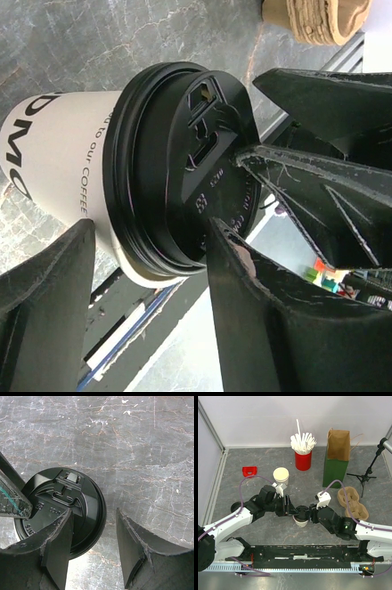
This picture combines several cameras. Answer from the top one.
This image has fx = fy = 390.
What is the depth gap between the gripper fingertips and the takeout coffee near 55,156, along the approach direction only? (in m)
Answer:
Around 0.032 meters forward.
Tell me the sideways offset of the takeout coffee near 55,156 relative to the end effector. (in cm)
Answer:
4.0 centimeters left, approximately.
